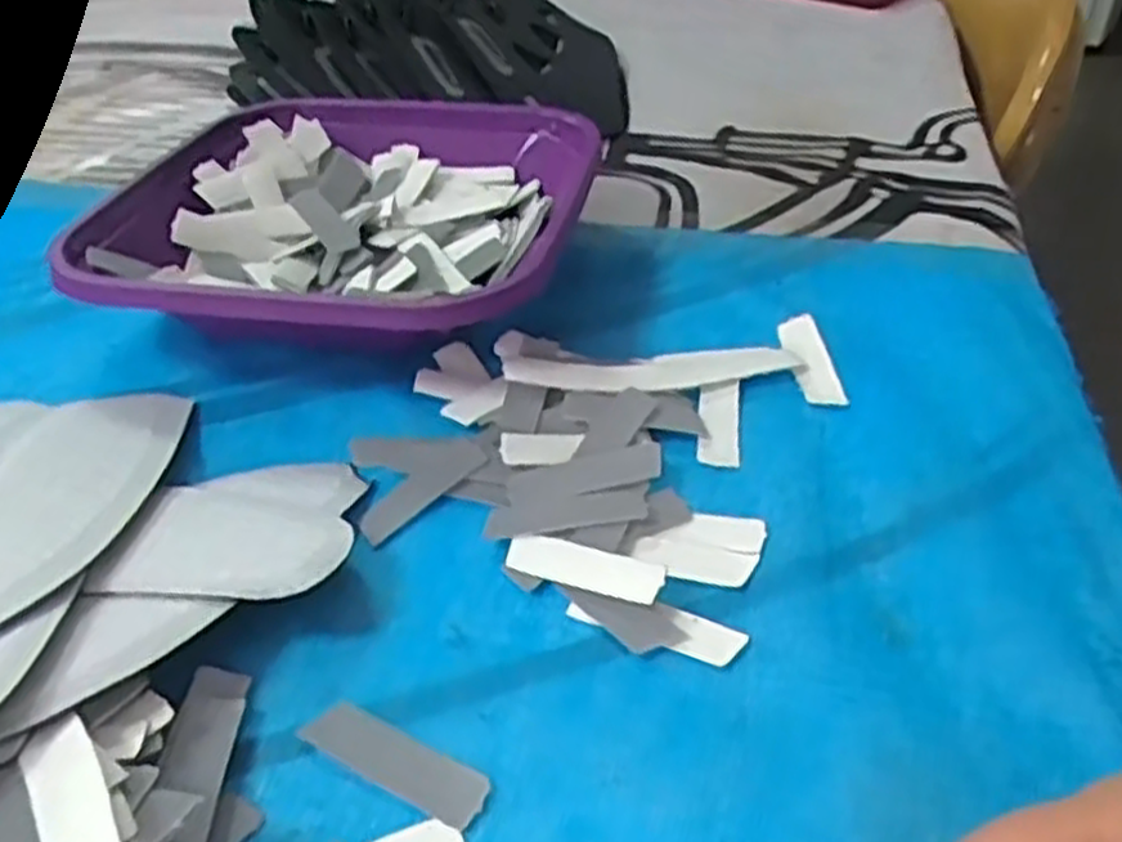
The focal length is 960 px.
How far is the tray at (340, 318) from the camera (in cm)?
37.2
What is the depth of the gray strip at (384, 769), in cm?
22.1
